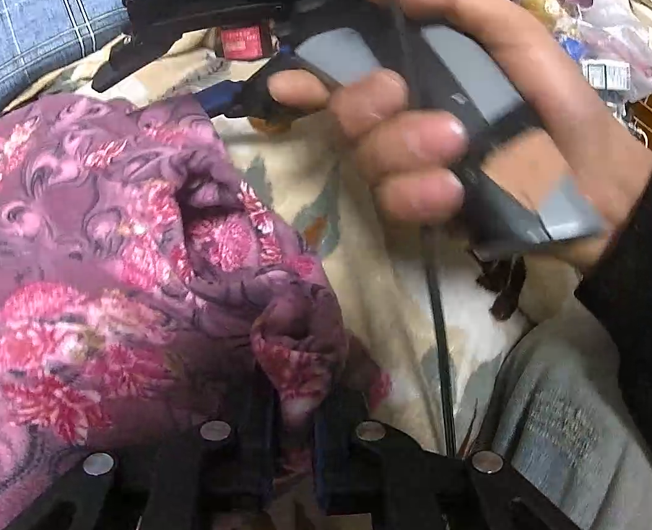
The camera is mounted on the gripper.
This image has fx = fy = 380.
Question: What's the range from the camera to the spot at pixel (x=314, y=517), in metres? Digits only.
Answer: 0.134

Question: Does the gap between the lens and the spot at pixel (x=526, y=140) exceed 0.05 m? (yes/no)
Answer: Yes.

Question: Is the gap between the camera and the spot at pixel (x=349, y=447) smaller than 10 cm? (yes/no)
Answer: Yes.

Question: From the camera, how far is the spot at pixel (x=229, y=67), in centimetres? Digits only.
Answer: 32.2

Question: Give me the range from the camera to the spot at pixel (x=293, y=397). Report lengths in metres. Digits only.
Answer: 0.092

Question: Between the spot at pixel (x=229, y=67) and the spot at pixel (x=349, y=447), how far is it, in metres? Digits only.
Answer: 0.349

